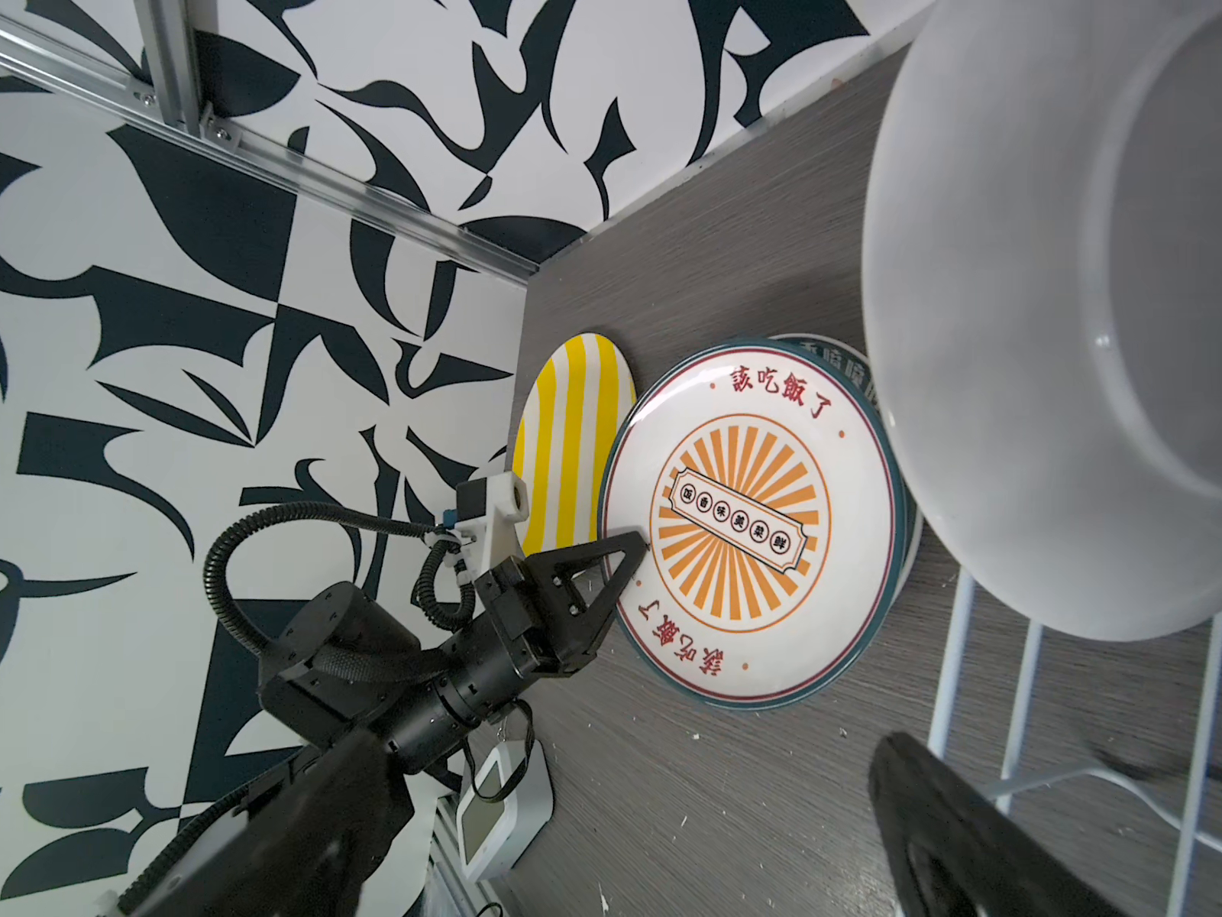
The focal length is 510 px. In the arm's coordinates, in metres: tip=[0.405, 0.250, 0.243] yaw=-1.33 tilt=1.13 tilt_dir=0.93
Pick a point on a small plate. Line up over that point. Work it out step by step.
Small plate: at (752, 479)
Where the gripper would land: (664, 760)
Offset right in the image ~ -0.116 m (as if seen from straight overhead; perspective puts the point's pixel right of the landing spot)
Offset up in the image ~ 0.107 m
Image right, in the arm's axes = (cos(yaw), sin(yaw)) = (cos(-1.33), sin(-1.33)) = (0.238, -0.971)
Image up, in the arm's axes = (-sin(yaw), cos(yaw)) = (0.971, 0.238)
Move = offset right * image right + offset up * image up = -0.116 * (0.238, -0.971) + 0.107 * (0.971, 0.238) = (0.076, 0.138) m
Target = tip + move = (0.405, 0.250) + (0.076, 0.138) = (0.481, 0.388) m
Distance to move = sqrt(0.076**2 + 0.138**2) = 0.158 m
Lined up to begin with (within 0.02 m)? 0.158 >= 0.02, so no
